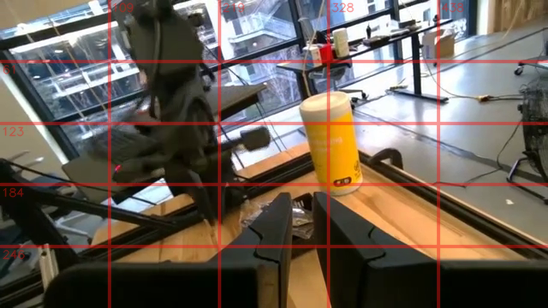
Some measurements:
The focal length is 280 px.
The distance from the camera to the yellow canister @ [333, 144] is 57.5 centimeters.
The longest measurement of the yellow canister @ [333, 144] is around 22.8 centimeters.
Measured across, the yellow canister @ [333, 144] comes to 9.8 centimeters.
